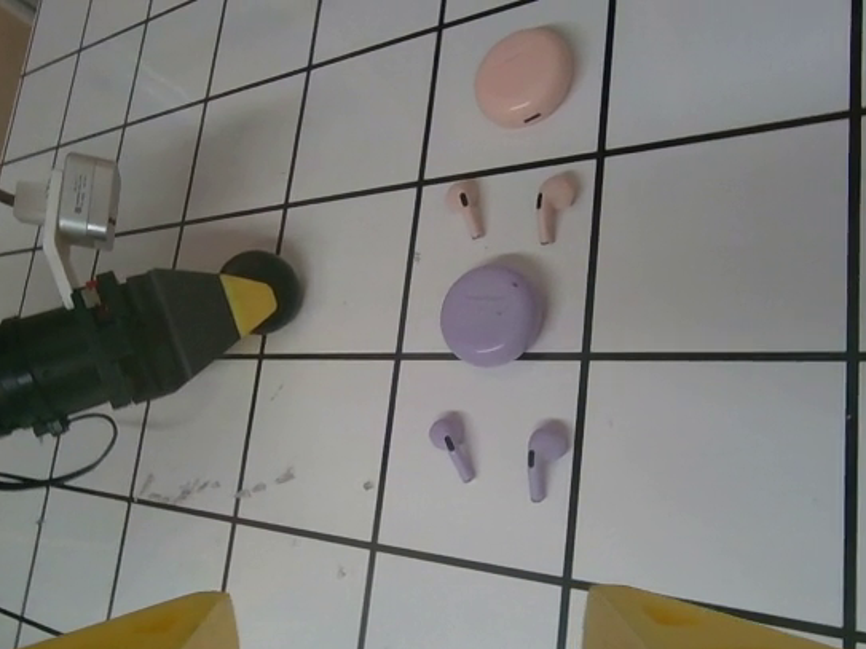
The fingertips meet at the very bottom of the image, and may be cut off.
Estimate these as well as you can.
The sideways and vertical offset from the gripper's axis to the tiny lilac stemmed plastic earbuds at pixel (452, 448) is 2.4cm to the right and 8.6cm down.
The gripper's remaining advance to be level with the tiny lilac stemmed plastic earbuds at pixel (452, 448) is 18.6cm.
